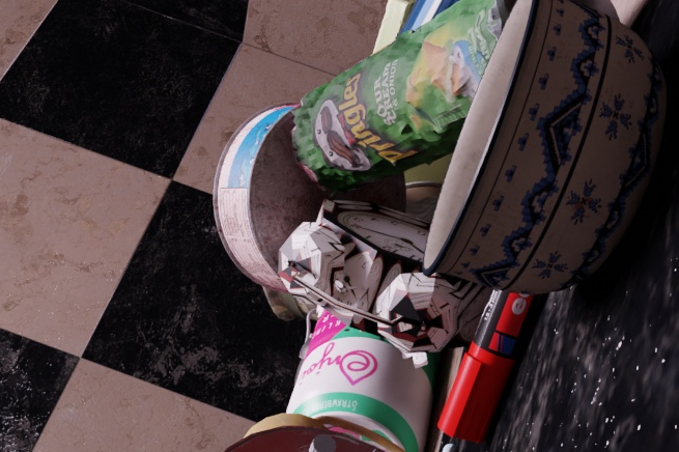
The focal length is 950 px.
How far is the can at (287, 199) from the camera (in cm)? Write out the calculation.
Endpoints: (249, 279), (399, 176)
True size ~ 12.1 cm
Size in pixels = sqrt((399 - 249)**2 + (279 - 176)**2) = 182 px
Depth = focal length * true size / size in pixels = 950 * 12.1 / 182 = 63.2 cm
